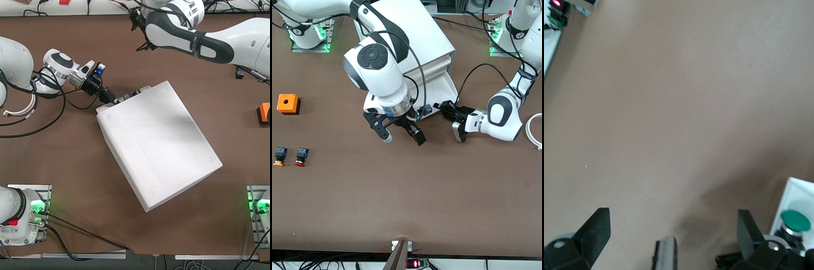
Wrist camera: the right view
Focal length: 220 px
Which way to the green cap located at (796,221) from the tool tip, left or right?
right
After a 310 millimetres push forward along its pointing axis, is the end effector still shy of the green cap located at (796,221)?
No
